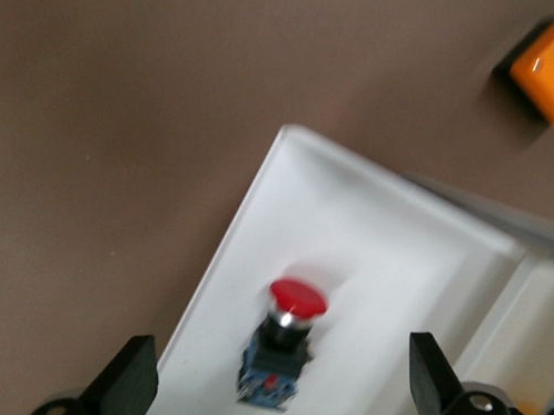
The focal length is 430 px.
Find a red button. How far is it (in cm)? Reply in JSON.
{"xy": [298, 298], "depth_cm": 26.8}
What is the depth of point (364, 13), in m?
0.406
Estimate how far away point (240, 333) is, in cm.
28.7
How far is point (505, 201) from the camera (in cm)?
46.2
